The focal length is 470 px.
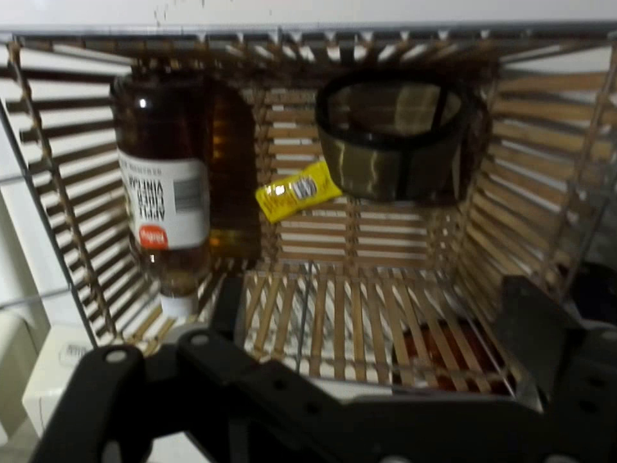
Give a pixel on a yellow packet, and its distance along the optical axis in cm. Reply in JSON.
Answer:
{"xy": [297, 190], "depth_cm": 40.4}

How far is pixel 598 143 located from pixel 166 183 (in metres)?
0.27

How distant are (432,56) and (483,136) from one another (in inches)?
3.62

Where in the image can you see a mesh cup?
(391, 148)

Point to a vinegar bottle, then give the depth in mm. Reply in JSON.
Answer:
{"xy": [166, 199], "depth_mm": 337}

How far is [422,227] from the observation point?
41.6 cm

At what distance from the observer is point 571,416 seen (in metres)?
0.08

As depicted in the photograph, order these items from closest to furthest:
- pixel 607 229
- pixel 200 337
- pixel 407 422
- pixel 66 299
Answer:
pixel 407 422 → pixel 200 337 → pixel 607 229 → pixel 66 299

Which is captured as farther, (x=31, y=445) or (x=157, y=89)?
(x=31, y=445)

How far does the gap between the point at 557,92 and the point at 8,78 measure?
12.77 inches

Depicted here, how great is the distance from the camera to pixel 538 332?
138 mm

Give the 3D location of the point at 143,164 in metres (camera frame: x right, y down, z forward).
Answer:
(-0.116, -0.047, 0.324)

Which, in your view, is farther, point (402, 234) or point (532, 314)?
point (402, 234)

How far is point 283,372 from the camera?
0.310ft

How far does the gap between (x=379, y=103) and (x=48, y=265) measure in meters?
0.35

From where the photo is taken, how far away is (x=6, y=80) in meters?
0.27

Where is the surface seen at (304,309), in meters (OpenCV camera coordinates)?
(-0.004, 0.071, 0.428)

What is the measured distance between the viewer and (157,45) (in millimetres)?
262

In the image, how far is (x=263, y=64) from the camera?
0.33 metres

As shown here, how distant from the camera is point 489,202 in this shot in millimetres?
364
